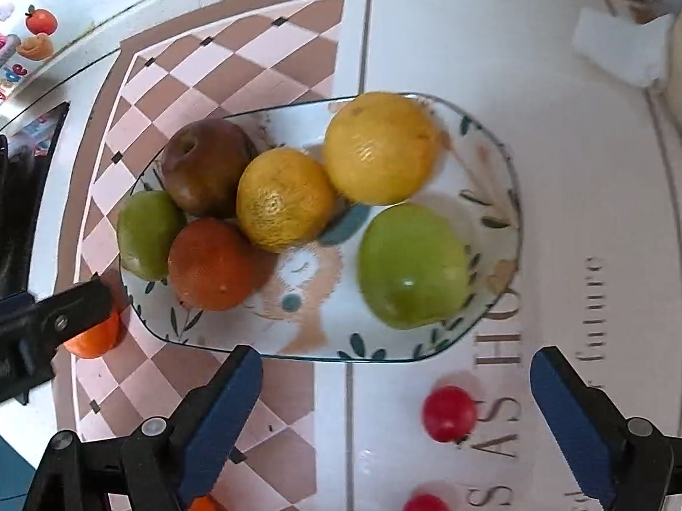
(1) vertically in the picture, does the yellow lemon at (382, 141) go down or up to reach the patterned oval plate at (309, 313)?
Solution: down
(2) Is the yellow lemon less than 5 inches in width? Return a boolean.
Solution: true
